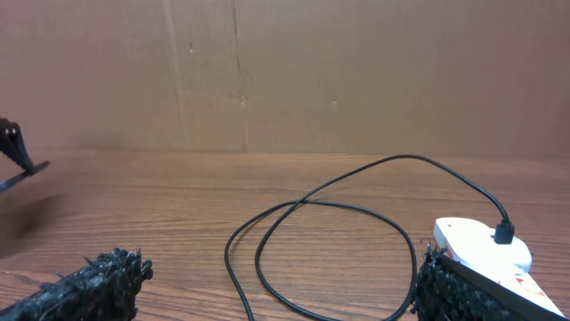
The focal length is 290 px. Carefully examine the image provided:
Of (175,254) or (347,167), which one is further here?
(347,167)

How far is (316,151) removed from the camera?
0.641 m

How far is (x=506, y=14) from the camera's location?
0.488 metres

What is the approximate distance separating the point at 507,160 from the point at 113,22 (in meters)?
0.845

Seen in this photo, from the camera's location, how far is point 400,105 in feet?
1.888

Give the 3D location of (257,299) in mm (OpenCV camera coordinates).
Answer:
(-26, 150, 308)

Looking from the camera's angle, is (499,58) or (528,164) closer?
(499,58)

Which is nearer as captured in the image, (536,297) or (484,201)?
(536,297)

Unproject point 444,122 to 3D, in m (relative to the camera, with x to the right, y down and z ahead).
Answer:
(0.326, -0.074, 0.577)

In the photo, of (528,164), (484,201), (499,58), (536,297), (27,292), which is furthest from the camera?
(528,164)

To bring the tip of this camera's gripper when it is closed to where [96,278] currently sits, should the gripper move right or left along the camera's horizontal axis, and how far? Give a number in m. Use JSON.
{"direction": "left", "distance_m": 0.047}

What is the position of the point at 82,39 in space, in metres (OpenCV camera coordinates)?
(-0.428, -0.256, 0.611)

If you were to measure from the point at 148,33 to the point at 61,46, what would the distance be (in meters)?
0.212

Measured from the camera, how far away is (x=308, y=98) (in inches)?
23.47

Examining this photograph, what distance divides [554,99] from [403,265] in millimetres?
471

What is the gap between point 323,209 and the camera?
45.0 centimetres

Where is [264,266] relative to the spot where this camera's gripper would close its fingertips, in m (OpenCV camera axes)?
(-0.021, 0.094, 0.255)

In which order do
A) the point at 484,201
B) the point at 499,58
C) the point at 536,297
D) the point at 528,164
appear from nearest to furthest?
the point at 536,297
the point at 484,201
the point at 499,58
the point at 528,164

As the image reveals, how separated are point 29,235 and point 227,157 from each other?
1.153 ft

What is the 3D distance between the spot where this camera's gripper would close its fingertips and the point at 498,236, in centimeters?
28.4

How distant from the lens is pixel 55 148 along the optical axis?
0.732 m

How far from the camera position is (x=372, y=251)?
366mm

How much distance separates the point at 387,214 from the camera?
1.415 feet

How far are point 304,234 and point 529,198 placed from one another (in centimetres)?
36.7

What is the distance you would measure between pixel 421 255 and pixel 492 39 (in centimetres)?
41.5

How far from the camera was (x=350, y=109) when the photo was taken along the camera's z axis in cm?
59.3

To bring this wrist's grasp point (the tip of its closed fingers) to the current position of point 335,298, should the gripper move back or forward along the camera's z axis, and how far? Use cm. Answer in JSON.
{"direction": "forward", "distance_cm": 21.1}
